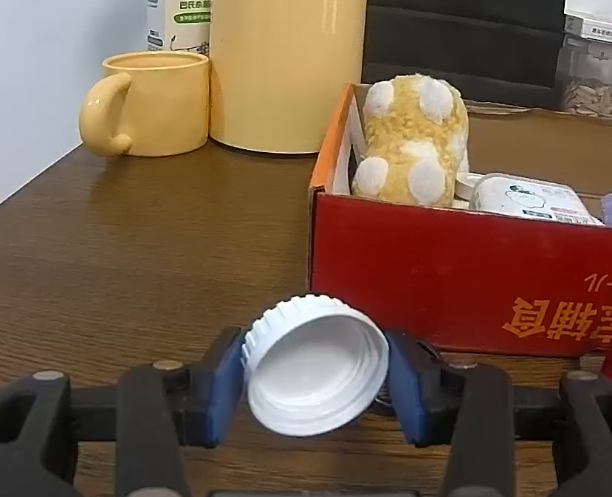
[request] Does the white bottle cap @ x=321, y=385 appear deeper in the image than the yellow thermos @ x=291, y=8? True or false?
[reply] false
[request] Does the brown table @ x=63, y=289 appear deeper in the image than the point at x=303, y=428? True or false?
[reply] true
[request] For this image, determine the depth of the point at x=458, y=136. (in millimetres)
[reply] approximately 295 millimetres
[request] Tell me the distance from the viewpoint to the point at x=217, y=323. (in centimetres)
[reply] approximately 25.6 centimetres
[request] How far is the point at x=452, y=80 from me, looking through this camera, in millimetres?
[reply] approximately 562 millimetres
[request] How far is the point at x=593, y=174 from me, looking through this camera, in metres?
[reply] approximately 0.414 metres
